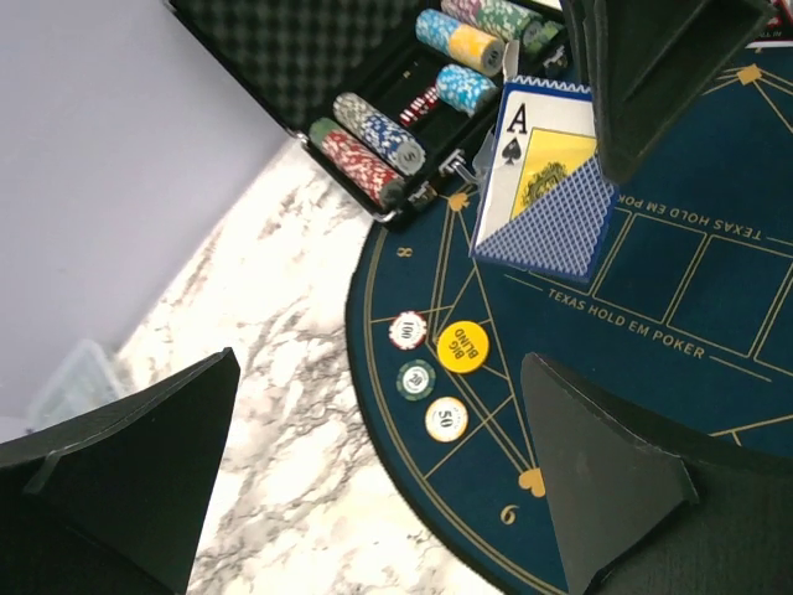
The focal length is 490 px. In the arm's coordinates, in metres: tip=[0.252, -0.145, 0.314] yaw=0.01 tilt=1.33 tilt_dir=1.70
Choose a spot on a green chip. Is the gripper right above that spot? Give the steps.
Green chip: at (416, 374)
Where the gripper would land: (547, 466)
Offset right in the image ≈ -0.112 m
Offset up in the image ≈ 0.090 m
Image right, in the arm's axes = (cos(yaw), sin(yaw)) = (cos(0.01), sin(0.01)) = (1.000, 0.010)
Image up, in the arm's axes = (-sin(yaw), cos(yaw)) = (-0.010, 1.000)
Move = offset right × image right + offset up × image up = -0.112 × (1.000, 0.010) + 0.090 × (-0.010, 1.000) = (-0.113, 0.089) m
Target = tip + move = (0.252, -0.145) + (-0.113, 0.089) = (0.139, -0.056) m
Distance to move = √((-0.113)² + 0.089²) = 0.144 m
Lined up (within 0.02 m)? 0.144 ≥ 0.02, so no
